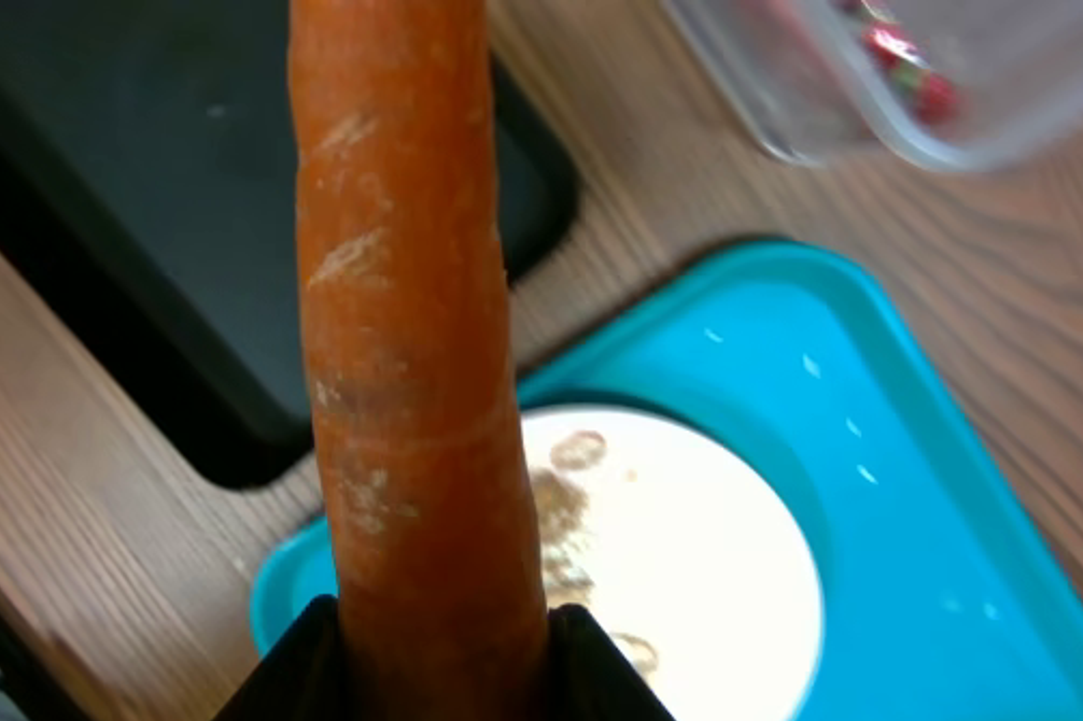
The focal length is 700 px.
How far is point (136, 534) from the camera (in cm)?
33.2
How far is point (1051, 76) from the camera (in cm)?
24.9
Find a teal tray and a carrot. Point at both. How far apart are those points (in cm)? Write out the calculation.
Teal tray: at (972, 681), depth ≈ 29.8 cm
Carrot: at (401, 276), depth ≈ 8.0 cm
Difference across the image ≈ 26.9 cm
Depth difference = 29.8 − 8.0 = 21.8 cm
Total distance = √(difference across the image² + depth difference²) = √(26.9² + 21.8²) = 34.6 cm
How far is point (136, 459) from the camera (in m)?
0.324
